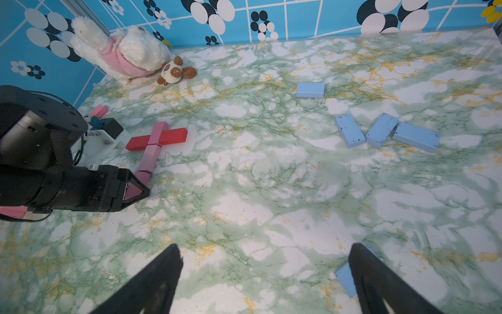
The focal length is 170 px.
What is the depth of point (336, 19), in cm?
47.6
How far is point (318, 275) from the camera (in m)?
0.247
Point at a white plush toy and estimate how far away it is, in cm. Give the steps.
Location: (136, 51)
Opposite edges: (102, 68), (131, 26)
Apparent size = √((131 - 102)² + (68 - 26)²) = 51 px
Actual size ≈ 14.4 cm
Distance from the camera = focal length × actual size / apparent size = 170 × 14.4 / 51 = 48.0 cm
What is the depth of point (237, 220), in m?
0.301
